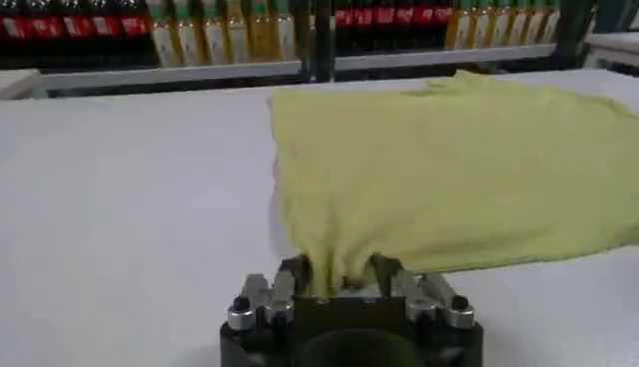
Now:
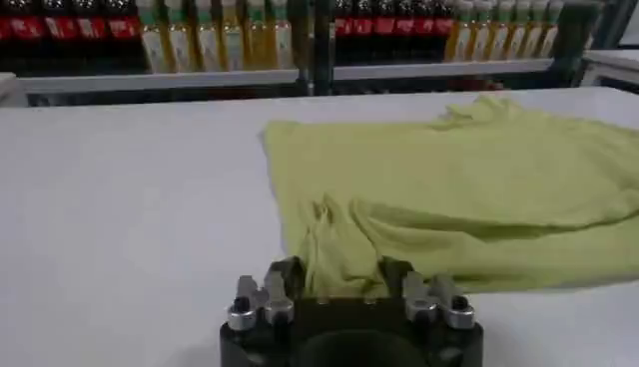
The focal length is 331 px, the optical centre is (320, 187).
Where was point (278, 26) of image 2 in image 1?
[280, 19]
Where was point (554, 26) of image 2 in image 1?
[556, 11]
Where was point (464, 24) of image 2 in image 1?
[464, 12]
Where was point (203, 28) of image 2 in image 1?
[209, 23]
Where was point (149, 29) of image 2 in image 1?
[159, 25]
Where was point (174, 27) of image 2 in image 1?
[182, 23]
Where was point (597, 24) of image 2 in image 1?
[599, 7]
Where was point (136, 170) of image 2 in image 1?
[149, 148]
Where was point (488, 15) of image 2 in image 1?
[488, 2]
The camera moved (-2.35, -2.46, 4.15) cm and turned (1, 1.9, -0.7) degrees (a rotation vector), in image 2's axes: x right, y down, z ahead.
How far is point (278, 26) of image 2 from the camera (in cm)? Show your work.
Match in image 1: (280, 19)
Lens distortion: small
Without the rotation = (280, 19) rotated by (-1, -1.9, 0.7) degrees = (271, 25)
Shift in x = 271 - 278 = -7 px, too small to triangulate
Estimated depth ≈ 97.6 cm
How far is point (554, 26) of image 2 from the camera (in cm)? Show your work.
Match in image 1: (556, 11)
Lens distortion: small
Without the rotation = (556, 11) rotated by (-1, -1.9, 0.7) degrees = (540, 25)
Shift in x = 540 - 554 = -14 px
Pixels from centre = 540 - 320 = 220 px
Depth = (focal length × move right - pixels from centre × move ahead) / shift = (331 × (-2.35) - 220 × 4.15) / (-14) = (-777.85 - 913) / (-14) = -1690.85 / (-14) = 120.8 cm
